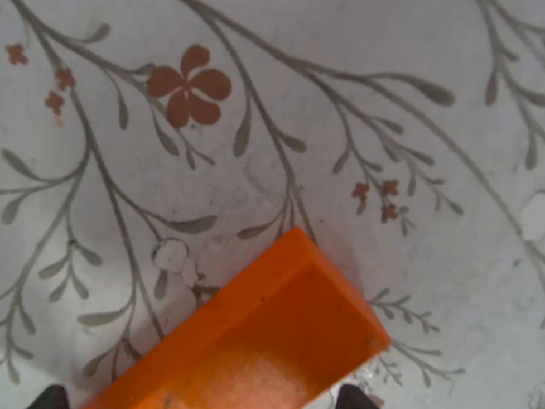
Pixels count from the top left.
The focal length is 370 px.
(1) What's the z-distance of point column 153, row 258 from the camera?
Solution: 0.08 m
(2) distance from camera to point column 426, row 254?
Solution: 0.10 m
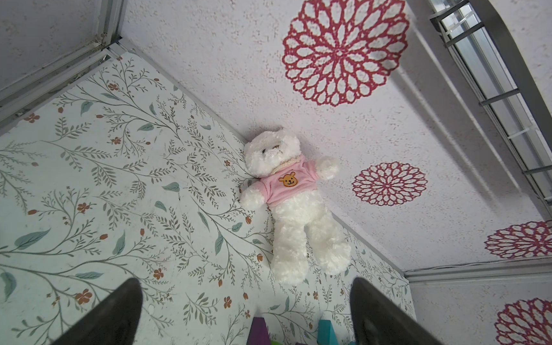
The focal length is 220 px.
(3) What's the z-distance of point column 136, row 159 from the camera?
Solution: 0.34 m
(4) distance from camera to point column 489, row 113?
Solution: 0.37 m
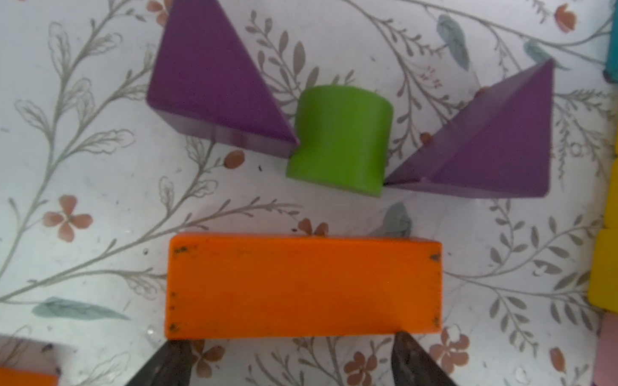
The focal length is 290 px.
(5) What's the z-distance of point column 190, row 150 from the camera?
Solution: 0.10 m
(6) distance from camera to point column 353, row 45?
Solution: 0.11 m
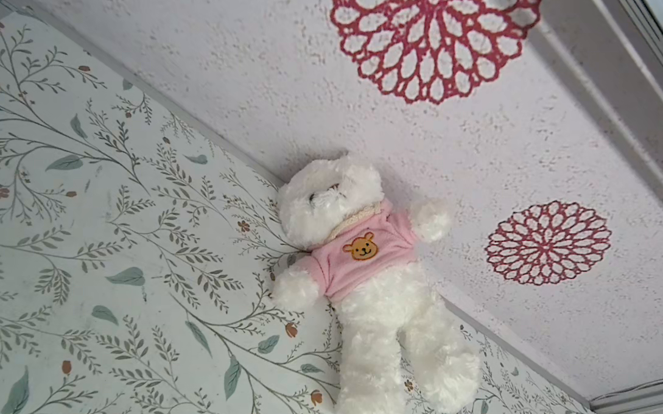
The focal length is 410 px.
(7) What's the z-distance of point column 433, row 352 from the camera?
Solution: 0.42 m
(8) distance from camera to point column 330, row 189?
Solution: 0.47 m
